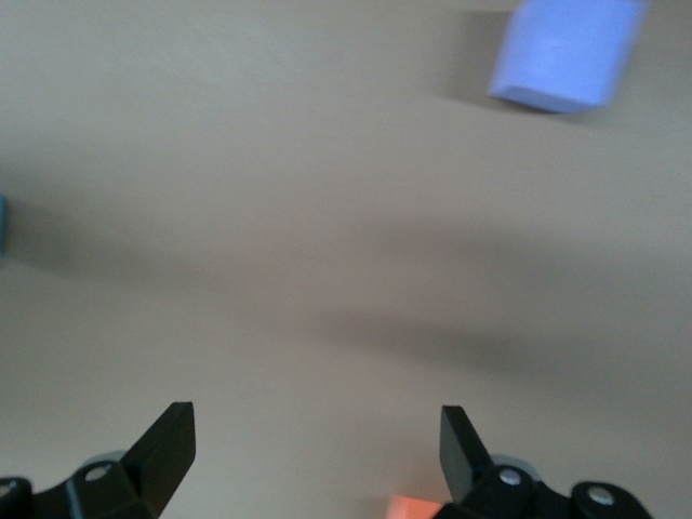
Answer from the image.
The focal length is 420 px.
Prompt: Figure out if the end effector must move up or down in its own image frame to point at the blue block at (566, 48). Reply in plain English.
Response: Go up.

Prompt: How far ahead along the tool axis is the blue block at (566, 48) from the TCP? A rough figure will do. Reply in plain English.
Response: I'd say 11 cm.

Prompt: For alignment with the blue block at (566, 48), would you move the gripper left or right? Reply in plain English.
Response: I'd say right.

